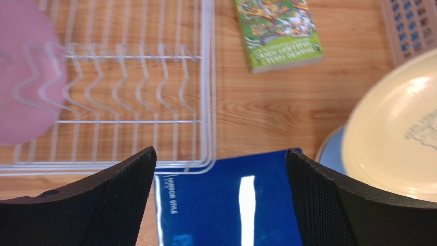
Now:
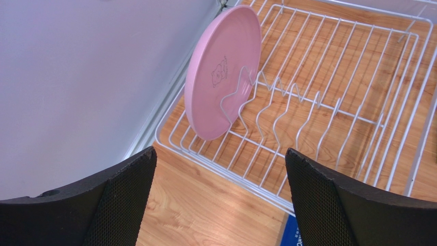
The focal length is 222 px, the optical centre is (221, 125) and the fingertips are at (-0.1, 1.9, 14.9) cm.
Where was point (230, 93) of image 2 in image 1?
[26, 80]
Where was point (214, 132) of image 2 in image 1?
[33, 130]
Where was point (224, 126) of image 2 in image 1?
[46, 119]
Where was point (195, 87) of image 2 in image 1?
out of view
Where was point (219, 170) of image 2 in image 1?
[63, 168]
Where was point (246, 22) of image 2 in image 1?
out of view
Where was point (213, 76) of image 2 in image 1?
out of view
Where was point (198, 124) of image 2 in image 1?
out of view
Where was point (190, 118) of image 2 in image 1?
out of view
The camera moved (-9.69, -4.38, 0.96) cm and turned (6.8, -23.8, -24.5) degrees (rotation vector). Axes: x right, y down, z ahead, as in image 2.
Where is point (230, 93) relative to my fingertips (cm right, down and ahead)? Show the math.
In image 1: (26, 80)
Lens distortion: small
Without the rotation = (26, 80) rotated by (-6.8, 23.8, 24.5) degrees = (173, 70)
Disparity in x = 173 − 230 = -57 px
Pixels from centre = 173 − 221 = -48 px
Depth = (focal length × move right − pixels from centre × move ahead) / disparity = (222 × (-9.69) − (-48) × 0.96) / (-57) = (-2151.18 − (-46.08)) / (-57) = -2105.1 / (-57) = 36.9 cm
Right of the camera ≈ 1.6 cm
Down from the camera ≈ -5.2 cm
Offset = (right, down, depth) − fingertips = (1.6, -5.2, 36.9) − (-0.1, 1.9, 14.9) = (1.7, -7.1, 22.0) cm
Between the fingers? no
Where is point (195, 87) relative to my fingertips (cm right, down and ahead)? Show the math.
In image 1: out of view, so can't triangulate
Depth by eye ≈ 27.9 cm
Right of the camera = (x − centre x) × depth / focal length = (195 − 221) × 27.9 / 222 = -3.3 cm
Down from the camera = (y − centre y) × depth / focal length = (87 − 125) × 27.9 / 222 = -4.8 cm
Offset = (right, down, depth) − fingertips = (-3.3, -4.8, 27.9) − (-0.1, 1.9, 14.9) = (-3.2, -6.7, 13.0) cm
Between the fingers? no
